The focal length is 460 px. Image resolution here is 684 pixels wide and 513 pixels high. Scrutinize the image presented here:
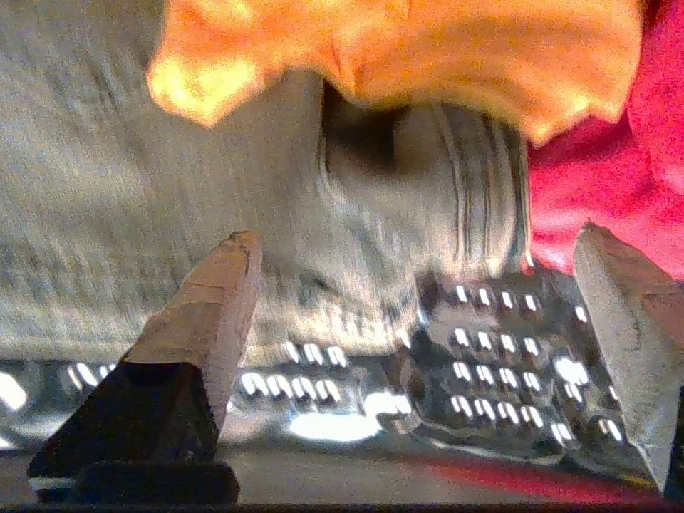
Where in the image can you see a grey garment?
(379, 213)

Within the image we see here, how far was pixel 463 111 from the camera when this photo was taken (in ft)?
0.484

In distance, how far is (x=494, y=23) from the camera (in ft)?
0.446

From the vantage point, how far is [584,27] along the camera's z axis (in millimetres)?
133

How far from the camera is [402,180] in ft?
0.496

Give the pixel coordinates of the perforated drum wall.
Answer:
(507, 356)

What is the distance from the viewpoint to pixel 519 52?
13.8 cm

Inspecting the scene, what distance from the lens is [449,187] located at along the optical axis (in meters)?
0.149

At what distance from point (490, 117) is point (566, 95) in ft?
0.081

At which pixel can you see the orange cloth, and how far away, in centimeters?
(406, 50), 14.6 centimeters

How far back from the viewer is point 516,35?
136mm

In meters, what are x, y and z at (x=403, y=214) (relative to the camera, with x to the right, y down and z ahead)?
(0.021, -0.014, 0.154)

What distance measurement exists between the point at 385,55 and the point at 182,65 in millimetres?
66

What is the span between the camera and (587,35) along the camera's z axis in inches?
5.25

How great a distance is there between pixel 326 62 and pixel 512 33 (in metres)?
0.060

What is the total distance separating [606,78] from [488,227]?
2.32 inches

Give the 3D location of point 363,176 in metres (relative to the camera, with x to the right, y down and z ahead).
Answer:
(0.007, -0.027, 0.155)
